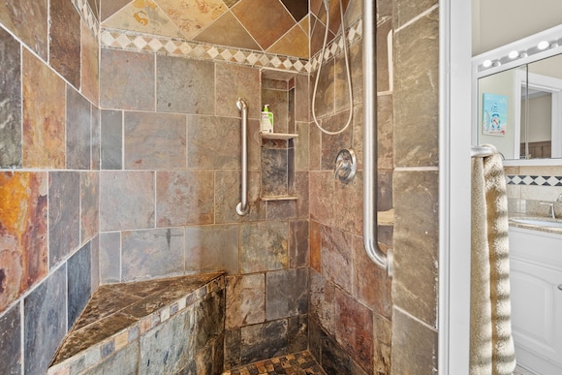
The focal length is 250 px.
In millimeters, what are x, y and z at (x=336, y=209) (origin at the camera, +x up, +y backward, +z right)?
(-119, -1383, 299)

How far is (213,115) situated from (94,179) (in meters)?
0.67

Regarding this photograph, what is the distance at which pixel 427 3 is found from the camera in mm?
449

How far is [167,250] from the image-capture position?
135cm

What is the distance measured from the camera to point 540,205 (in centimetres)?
168

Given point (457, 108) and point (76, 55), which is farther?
point (76, 55)

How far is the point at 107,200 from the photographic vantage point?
4.09 feet

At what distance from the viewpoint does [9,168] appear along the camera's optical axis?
547mm

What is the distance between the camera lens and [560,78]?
1.53m

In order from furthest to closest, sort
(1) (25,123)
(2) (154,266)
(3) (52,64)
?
(2) (154,266) > (3) (52,64) > (1) (25,123)

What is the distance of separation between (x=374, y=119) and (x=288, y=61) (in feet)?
3.91

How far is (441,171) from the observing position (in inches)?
17.4

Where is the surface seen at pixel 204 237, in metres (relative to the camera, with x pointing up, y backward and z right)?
(-0.28, -1.42, -0.43)

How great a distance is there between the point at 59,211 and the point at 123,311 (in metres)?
0.48

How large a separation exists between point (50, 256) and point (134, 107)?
2.70ft

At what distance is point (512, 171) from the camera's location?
1.72 meters

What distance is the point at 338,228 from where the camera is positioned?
137cm

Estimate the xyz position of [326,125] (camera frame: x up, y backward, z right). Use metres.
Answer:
(0.36, -1.48, 0.26)

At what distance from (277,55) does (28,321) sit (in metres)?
1.60

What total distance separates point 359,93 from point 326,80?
353mm

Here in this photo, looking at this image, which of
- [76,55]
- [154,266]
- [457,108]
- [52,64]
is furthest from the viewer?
[154,266]

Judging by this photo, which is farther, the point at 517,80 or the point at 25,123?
the point at 517,80

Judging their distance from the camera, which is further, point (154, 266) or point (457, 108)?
point (154, 266)
